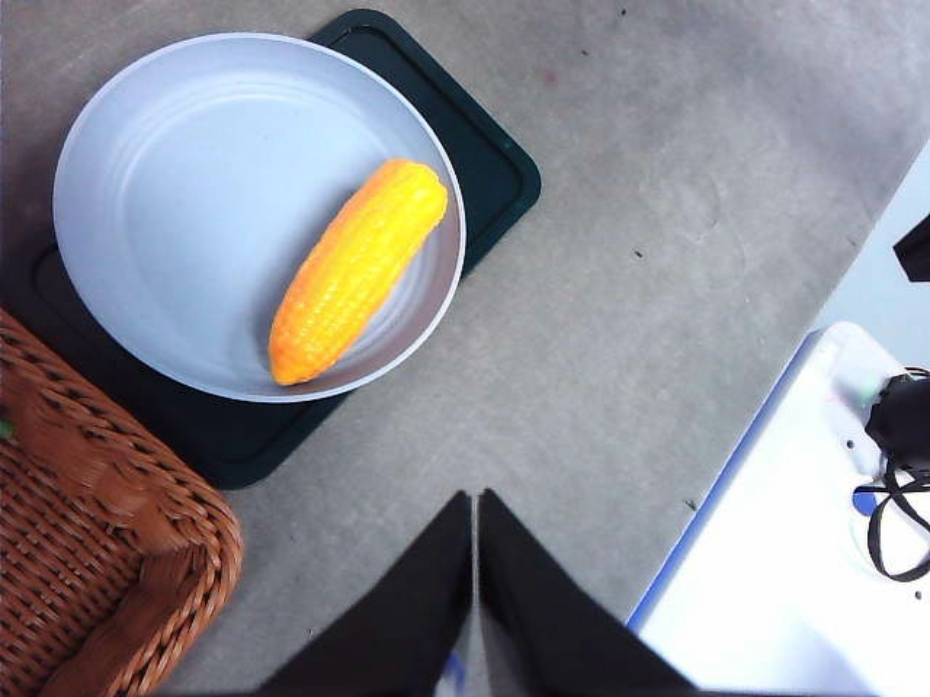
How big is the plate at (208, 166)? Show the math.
Physical size: about 20.0 cm
Edges: (54, 217), (464, 217)
Size in the image = 464 - 54 = 410 px
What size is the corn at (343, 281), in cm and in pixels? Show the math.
Physical size: about 13.7 cm
Edges: (276, 379), (424, 165)
Size in the image = sqrt((424 - 276)^2 + (379 - 165)^2) = 260 px
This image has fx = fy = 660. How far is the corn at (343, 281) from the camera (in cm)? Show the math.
Depth = focal length * physical size / size in the image = 660 * 13.7 / 260 = 34.8 cm
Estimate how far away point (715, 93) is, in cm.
49.9
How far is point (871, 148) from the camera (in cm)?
53.6
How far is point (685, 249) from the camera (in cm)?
45.6
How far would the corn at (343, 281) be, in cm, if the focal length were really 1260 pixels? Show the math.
Depth = focal length * physical size / size in the image = 1260 * 13.7 / 260 = 66.4 cm
